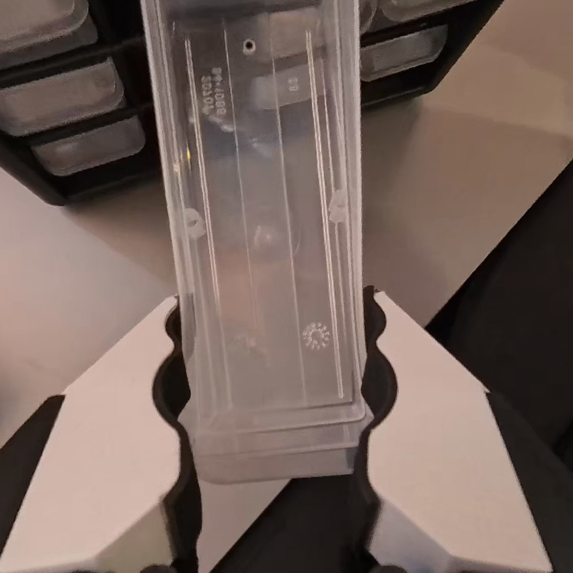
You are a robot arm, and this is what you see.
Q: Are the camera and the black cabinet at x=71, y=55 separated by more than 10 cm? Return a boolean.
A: true
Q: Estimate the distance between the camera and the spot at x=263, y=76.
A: approx. 15.3 cm
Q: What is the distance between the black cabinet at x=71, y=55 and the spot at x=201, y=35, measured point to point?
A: approx. 6.7 cm
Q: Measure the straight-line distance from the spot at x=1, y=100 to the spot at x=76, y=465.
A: approx. 17.7 cm
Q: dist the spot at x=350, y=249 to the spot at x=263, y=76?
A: approx. 6.3 cm
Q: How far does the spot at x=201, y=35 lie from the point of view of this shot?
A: approx. 15.1 cm
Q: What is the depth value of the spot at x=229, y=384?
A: approx. 14.8 cm
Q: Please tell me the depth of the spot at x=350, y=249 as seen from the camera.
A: approx. 14.8 cm
